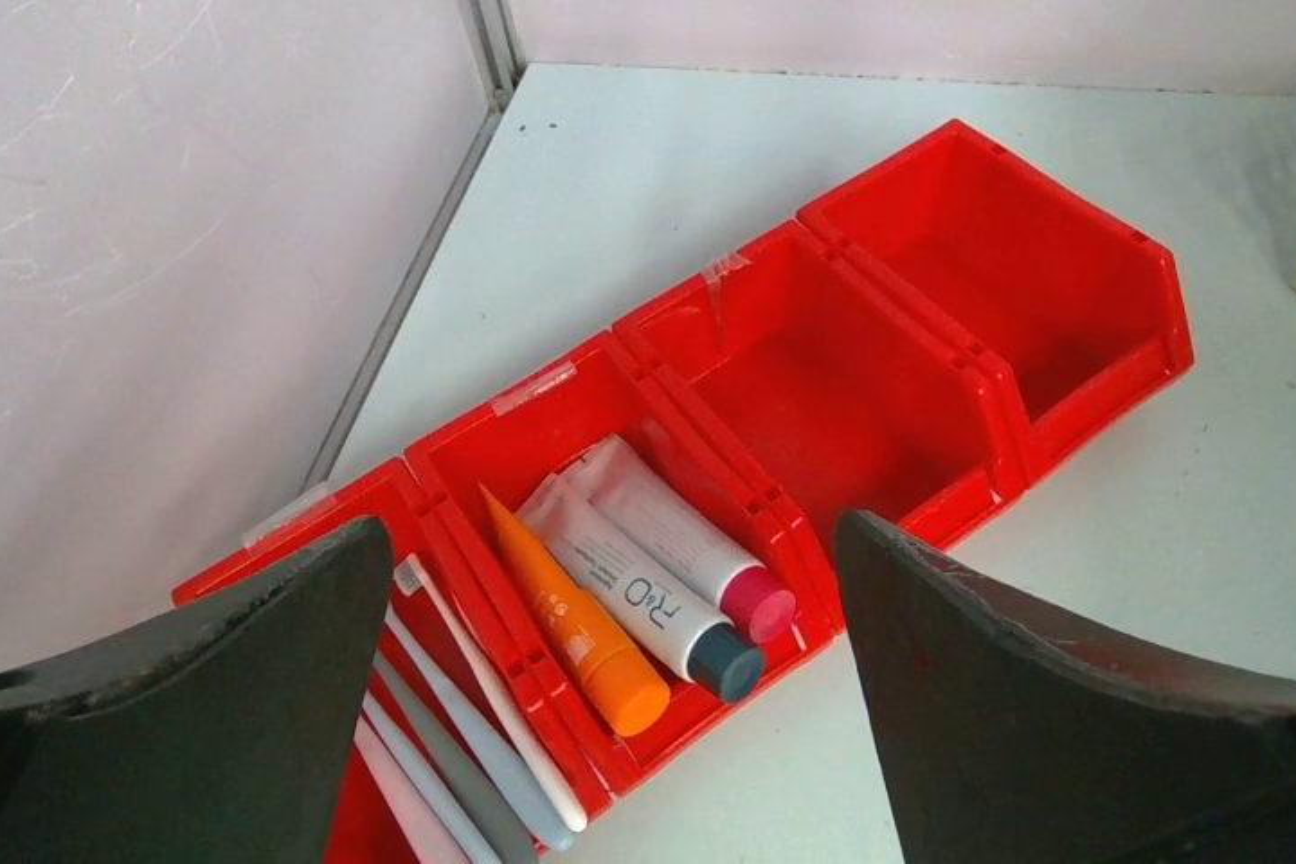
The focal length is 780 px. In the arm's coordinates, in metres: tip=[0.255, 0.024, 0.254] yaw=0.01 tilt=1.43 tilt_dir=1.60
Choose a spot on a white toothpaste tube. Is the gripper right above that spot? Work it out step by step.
White toothpaste tube: pixel (683, 630)
Where the gripper would land: (685, 740)
Error right in the image ~ 0.003 m
Error up in the image ~ 0.035 m
Image right, in the arm's axes = (cos(yaw), sin(yaw)) = (cos(0.01), sin(0.01)) = (1.000, 0.010)
Image up, in the arm's axes = (-sin(yaw), cos(yaw)) = (-0.010, 1.000)
Move = error right * image right + error up * image up = 0.003 * (1.000, 0.010) + 0.035 * (-0.010, 1.000) = (0.003, 0.035) m
Goal = tip + move = (0.255, 0.024) + (0.003, 0.035) = (0.258, 0.059) m
Distance to move = sqrt(0.003**2 + 0.035**2) = 0.035 m
Lined up (within 0.02 m)? 0.035 >= 0.02, so no
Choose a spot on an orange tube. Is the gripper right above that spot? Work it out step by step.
Orange tube: pixel (625, 688)
Where the gripper would land: (685, 740)
Error right in the image ~ -0.021 m
Error up in the image ~ 0.014 m
Image right, in the arm's axes = (cos(yaw), sin(yaw)) = (cos(0.01), sin(0.01)) = (1.000, 0.010)
Image up, in the arm's axes = (-sin(yaw), cos(yaw)) = (-0.010, 1.000)
Move = error right * image right + error up * image up = -0.021 * (1.000, 0.010) + 0.014 * (-0.010, 1.000) = (-0.021, 0.014) m
Goal = tip + move = (0.255, 0.024) + (-0.021, 0.014) = (0.234, 0.038) m
Distance to move = sqrt((-0.021)**2 + 0.014**2) = 0.025 m
Lined up (within 0.02 m)? 0.025 >= 0.02, so no
